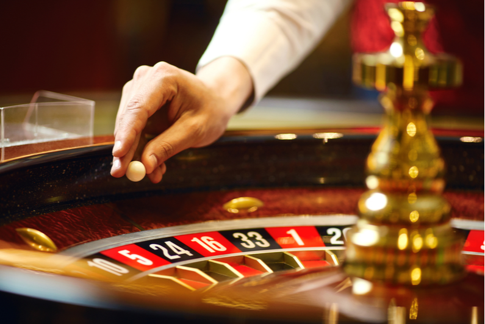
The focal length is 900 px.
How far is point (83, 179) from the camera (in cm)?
99.3
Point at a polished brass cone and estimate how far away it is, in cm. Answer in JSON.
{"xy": [404, 165], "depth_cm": 68.3}
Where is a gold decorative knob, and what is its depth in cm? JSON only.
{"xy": [36, 240], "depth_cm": 86.1}
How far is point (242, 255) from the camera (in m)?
0.902
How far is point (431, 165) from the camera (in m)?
0.684
